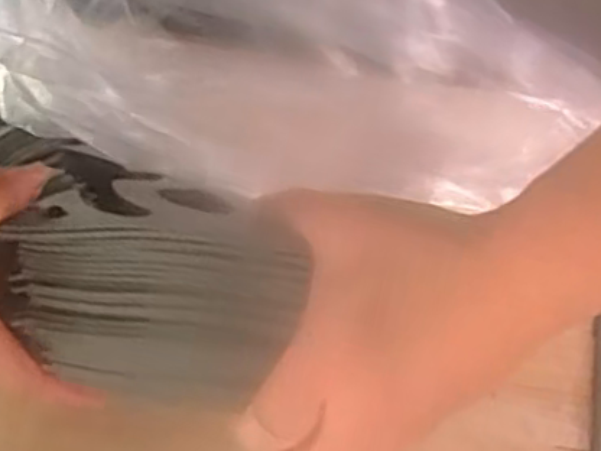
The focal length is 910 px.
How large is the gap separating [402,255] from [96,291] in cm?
14.8

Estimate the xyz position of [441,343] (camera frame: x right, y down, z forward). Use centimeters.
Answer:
(4.9, 4.2, 33.3)

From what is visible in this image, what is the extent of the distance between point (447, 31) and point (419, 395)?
0.257 metres

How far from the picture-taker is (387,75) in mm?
516

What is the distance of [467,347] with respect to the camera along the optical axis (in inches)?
13.14

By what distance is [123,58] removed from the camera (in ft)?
1.617

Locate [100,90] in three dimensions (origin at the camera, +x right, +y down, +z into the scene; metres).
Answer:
(-0.096, -0.065, 0.429)

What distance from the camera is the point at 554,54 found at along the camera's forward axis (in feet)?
1.739

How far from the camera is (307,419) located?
336 mm

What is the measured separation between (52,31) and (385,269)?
230 millimetres

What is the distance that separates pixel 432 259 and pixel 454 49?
231 millimetres

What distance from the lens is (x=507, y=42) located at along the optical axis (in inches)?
20.86

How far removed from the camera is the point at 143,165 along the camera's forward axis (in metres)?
0.453

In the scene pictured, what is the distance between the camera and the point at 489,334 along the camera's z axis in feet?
1.090

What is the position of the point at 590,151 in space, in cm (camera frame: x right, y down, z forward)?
(10.1, -2.6, 33.3)

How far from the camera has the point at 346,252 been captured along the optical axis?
34.3 cm
